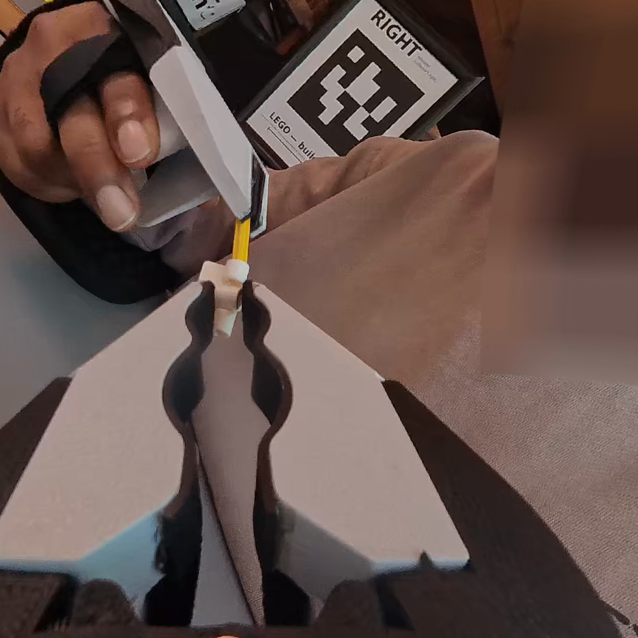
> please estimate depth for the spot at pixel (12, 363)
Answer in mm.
around 193 millimetres
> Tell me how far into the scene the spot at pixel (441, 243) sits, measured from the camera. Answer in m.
around 0.355 metres
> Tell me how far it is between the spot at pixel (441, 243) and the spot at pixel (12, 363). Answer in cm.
around 27.6 centimetres
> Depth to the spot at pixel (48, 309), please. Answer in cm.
around 24.3 centimetres
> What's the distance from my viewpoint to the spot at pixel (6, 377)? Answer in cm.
around 18.4 centimetres
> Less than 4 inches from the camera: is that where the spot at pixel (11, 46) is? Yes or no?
no
